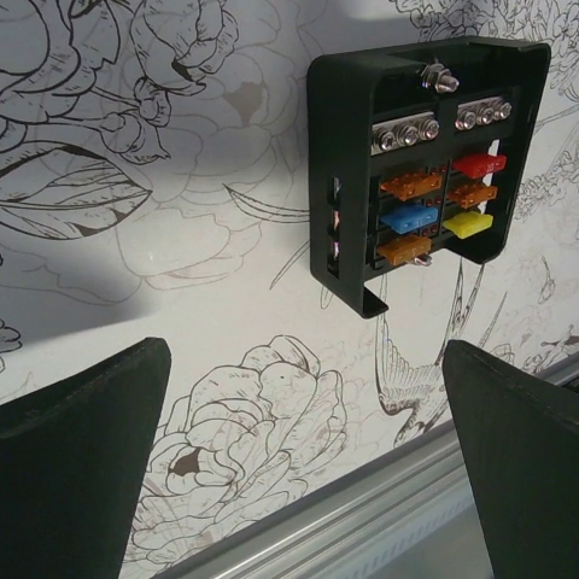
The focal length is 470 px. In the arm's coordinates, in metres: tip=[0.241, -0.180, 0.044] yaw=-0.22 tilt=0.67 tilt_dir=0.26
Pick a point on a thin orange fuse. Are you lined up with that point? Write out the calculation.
Thin orange fuse: at (404, 187)
Where the gripper would land if it went straight down: (231, 289)
Error right in the picture ≈ 0.052 m
Error up in the picture ≈ 0.038 m
Picture right, in the arm's axes = (cos(yaw), sin(yaw)) = (cos(-0.22), sin(-0.22)) = (0.976, -0.218)
Picture up, in the arm's axes = (-sin(yaw), cos(yaw)) = (0.218, 0.976)
Move = error right * picture right + error up * picture up = 0.052 * (0.976, -0.218) + 0.038 * (0.218, 0.976) = (0.059, 0.026) m
Target = tip + move = (0.241, -0.180) + (0.059, 0.026) = (0.300, -0.154) m
Length of the move = sqrt(0.059^2 + 0.026^2) = 0.064 m
Lined up (within 0.02 m)? 0.064 >= 0.02, so no
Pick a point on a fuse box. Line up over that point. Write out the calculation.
Fuse box: at (421, 127)
Where the gripper would land if it went straight down: (231, 289)
Error right in the picture ≈ 0.063 m
Error up in the picture ≈ 0.055 m
Picture right, in the arm's axes = (cos(yaw), sin(yaw)) = (cos(-0.22), sin(-0.22)) = (0.976, -0.218)
Picture up, in the arm's axes = (-sin(yaw), cos(yaw)) = (0.218, 0.976)
Move = error right * picture right + error up * picture up = 0.063 * (0.976, -0.218) + 0.055 * (0.218, 0.976) = (0.073, 0.040) m
Target = tip + move = (0.241, -0.180) + (0.073, 0.040) = (0.314, -0.140) m
Length of the move = sqrt(0.073^2 + 0.040^2) = 0.083 m
Lined up before the move (within 0.02 m)? 0.083 >= 0.02, so no
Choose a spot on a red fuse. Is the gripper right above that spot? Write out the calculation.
Red fuse: at (474, 165)
Where the gripper would land if it went straight down: (231, 289)
Error right in the picture ≈ 0.088 m
Error up in the picture ≈ 0.039 m
Picture right, in the arm's axes = (cos(yaw), sin(yaw)) = (cos(-0.22), sin(-0.22)) = (0.976, -0.218)
Picture up, in the arm's axes = (-sin(yaw), cos(yaw)) = (0.218, 0.976)
Move = error right * picture right + error up * picture up = 0.088 * (0.976, -0.218) + 0.039 * (0.218, 0.976) = (0.094, 0.019) m
Target = tip + move = (0.241, -0.180) + (0.094, 0.019) = (0.335, -0.161) m
Length of the move = sqrt(0.094^2 + 0.019^2) = 0.096 m
Lined up (within 0.02 m)? 0.096 >= 0.02, so no
